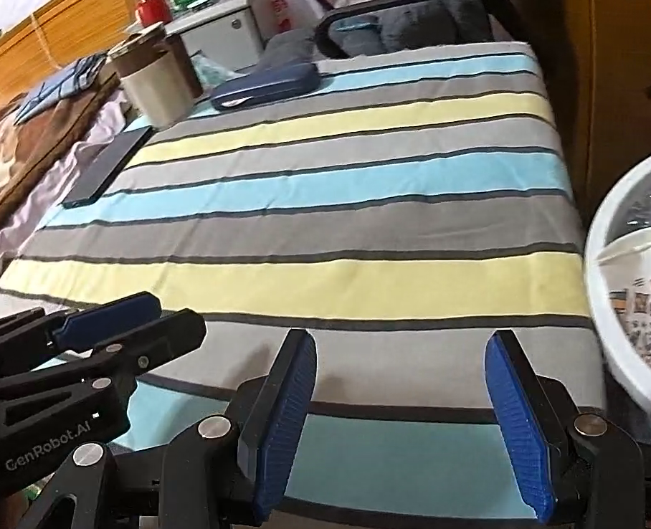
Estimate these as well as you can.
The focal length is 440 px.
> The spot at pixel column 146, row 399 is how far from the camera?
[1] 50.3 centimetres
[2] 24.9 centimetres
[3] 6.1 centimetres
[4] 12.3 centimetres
[2] 24.9 centimetres
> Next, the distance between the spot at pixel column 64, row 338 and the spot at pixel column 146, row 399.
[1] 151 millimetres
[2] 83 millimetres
[2] 83 millimetres
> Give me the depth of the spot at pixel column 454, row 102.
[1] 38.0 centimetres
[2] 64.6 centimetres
[1] 38.0 centimetres
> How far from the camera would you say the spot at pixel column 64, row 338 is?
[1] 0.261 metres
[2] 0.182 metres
[2] 0.182 metres
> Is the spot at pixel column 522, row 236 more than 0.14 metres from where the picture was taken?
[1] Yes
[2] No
[1] Yes
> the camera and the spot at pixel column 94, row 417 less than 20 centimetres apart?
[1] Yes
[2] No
[1] Yes
